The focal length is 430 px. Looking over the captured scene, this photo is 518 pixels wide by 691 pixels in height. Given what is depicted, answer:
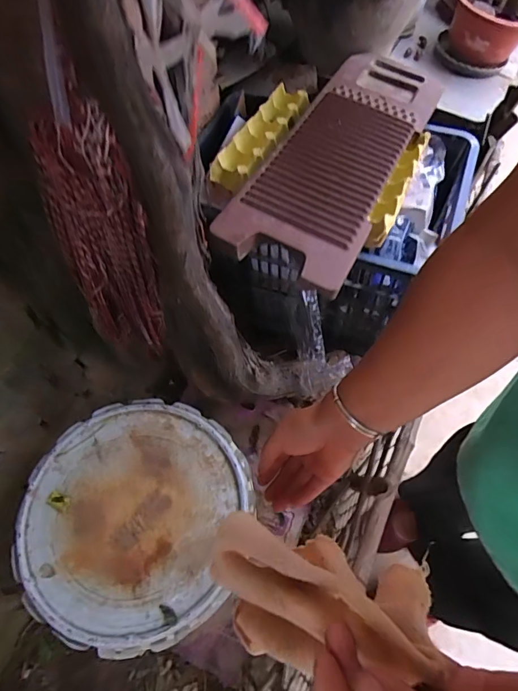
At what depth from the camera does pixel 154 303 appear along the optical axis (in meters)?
0.677

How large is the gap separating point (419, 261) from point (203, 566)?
1.842 feet

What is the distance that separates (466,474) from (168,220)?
47.8 cm

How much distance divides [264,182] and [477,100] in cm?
67.0

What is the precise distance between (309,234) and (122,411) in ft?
1.218

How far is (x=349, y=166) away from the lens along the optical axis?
0.658m

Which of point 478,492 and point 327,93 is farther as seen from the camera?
point 327,93

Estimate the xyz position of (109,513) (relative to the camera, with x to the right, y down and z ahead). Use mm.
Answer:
(-203, 228, 580)

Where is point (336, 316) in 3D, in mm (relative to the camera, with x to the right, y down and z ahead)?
(150, -56, 831)

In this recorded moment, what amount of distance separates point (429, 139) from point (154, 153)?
0.587m

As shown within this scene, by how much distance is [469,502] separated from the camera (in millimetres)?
547

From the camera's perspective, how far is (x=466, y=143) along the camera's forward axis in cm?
77.7

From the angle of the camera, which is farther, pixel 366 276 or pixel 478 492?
pixel 366 276

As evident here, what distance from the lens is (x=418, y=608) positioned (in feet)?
0.749

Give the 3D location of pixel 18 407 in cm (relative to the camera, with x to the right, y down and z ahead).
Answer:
(-38.6, 9.9, 68.5)

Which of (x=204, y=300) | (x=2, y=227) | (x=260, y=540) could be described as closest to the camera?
(x=260, y=540)

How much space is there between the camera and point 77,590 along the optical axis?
526 mm

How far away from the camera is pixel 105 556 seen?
55.2 cm

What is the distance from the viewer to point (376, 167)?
2.154ft

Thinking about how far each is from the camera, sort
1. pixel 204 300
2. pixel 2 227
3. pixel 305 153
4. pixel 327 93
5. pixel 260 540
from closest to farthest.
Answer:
pixel 260 540 → pixel 204 300 → pixel 2 227 → pixel 305 153 → pixel 327 93

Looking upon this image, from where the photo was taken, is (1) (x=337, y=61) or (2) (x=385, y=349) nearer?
(2) (x=385, y=349)

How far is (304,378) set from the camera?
0.753 meters

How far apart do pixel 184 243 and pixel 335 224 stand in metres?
0.245
